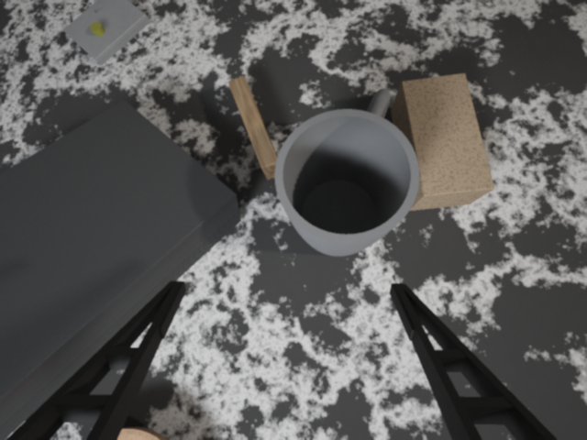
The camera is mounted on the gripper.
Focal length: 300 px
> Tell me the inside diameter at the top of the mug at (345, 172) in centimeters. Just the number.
6.9
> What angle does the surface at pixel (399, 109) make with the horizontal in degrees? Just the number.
90
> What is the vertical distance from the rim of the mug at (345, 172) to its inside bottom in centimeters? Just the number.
9.1
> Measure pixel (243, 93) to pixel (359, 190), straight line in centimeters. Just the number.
13.3
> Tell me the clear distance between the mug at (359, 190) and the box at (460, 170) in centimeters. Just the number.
1.9
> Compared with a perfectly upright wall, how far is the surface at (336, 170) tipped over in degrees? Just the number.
4
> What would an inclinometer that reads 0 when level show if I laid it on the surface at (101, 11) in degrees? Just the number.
6
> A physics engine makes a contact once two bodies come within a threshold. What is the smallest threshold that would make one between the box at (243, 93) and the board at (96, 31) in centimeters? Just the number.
14.5
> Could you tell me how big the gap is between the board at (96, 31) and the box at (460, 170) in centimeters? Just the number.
27.9
